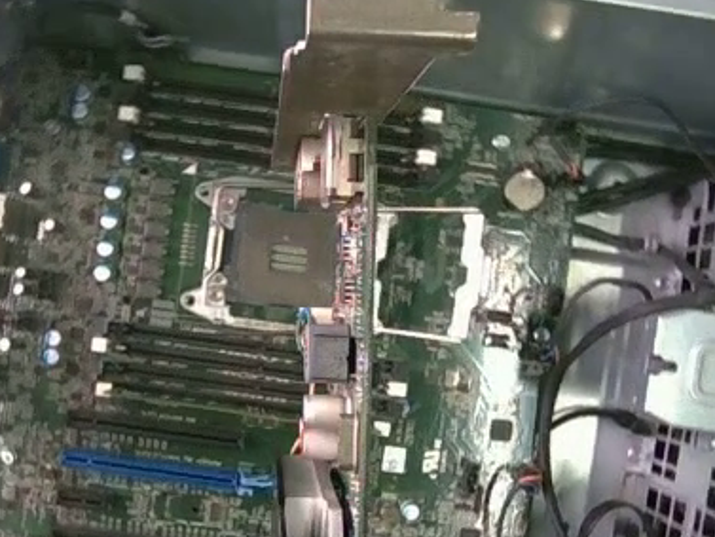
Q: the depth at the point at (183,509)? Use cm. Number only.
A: 36.8
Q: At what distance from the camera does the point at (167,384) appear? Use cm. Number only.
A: 37.0
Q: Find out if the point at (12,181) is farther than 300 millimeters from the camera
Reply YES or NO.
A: YES.
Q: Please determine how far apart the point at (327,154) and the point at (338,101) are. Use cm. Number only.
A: 1.2
